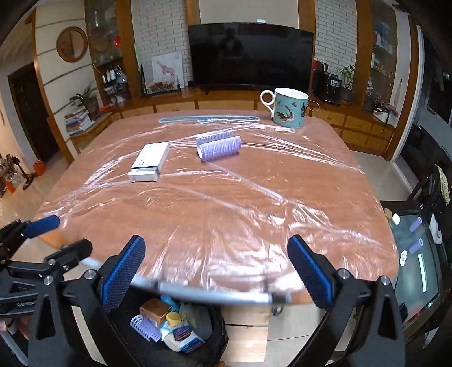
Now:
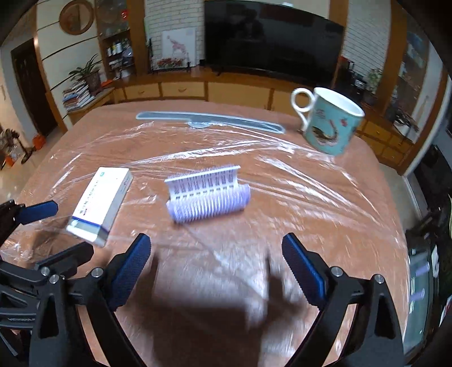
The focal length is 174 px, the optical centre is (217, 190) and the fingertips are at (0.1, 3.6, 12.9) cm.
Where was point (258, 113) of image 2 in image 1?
[242, 112]
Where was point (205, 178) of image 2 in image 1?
[217, 136]
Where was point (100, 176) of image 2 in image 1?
[148, 148]
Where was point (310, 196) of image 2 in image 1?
[279, 146]
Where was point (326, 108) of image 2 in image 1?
[282, 99]
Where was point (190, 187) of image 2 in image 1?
[210, 140]
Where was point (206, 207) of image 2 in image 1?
[219, 147]
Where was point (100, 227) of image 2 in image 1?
[156, 168]
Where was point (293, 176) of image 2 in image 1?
[267, 139]
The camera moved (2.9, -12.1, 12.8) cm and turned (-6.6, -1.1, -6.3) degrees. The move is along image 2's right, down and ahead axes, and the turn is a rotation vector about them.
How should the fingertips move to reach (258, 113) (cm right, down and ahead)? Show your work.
In image 1: (242, 112)
Lens distortion: too large to triangulate
Depth: about 30.5 cm
Right of the camera: about 7.8 cm
Down from the camera: about -14.8 cm
From the fingertips = (right, down, depth) - fingertips = (7.8, -14.8, 30.5) - (0.1, 3.6, 12.9) = (7.7, -18.4, 17.6) cm
Between the fingers? no
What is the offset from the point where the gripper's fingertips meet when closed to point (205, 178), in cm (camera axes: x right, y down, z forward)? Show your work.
In image 1: (217, 136)
Lens distortion: too large to triangulate
Depth: about 16.3 cm
Right of the camera = (x - centre x) * depth / focal length = (205 - 217) * 16.3 / 174 = -1.1 cm
Down from the camera = (y - centre y) * depth / focal length = (178 - 190) * 16.3 / 174 = -1.1 cm
From the fingertips = (right, down, depth) - fingertips = (-1.1, -1.1, 16.3) - (0.1, 3.6, 12.9) = (-1.2, -4.7, 3.4) cm
Between the fingers? no
